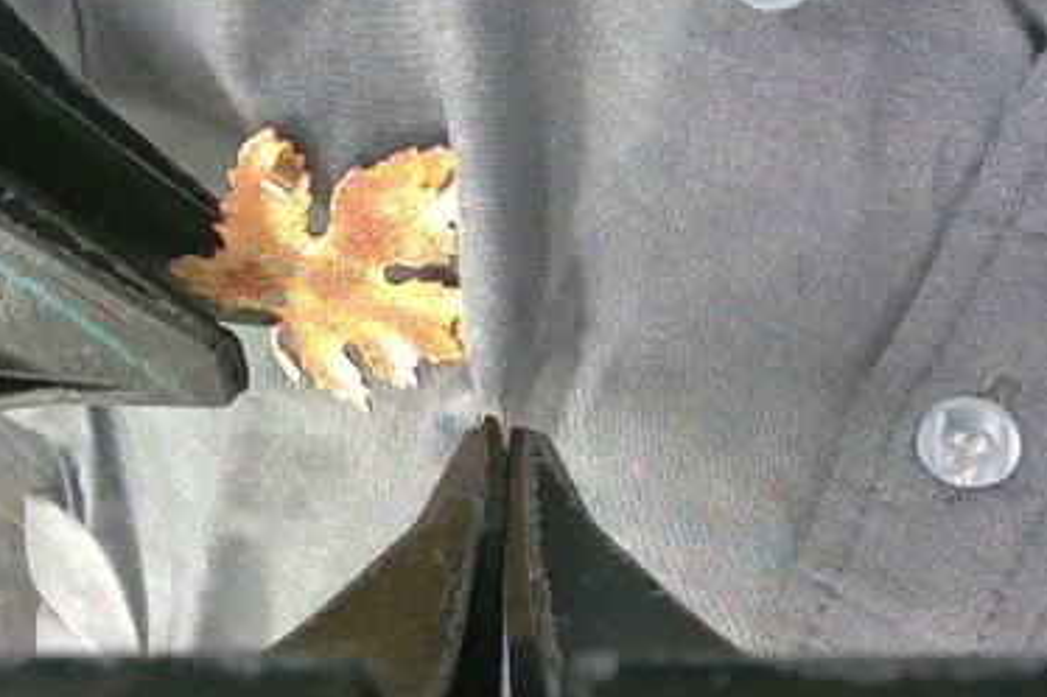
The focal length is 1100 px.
[request] which direction does the small orange leaf need to be dragged to reach the white button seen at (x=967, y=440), right or left?
[reply] right
[request] If you start at the white button and move toward the small orange leaf in the picture, do you go down or up?
[reply] up
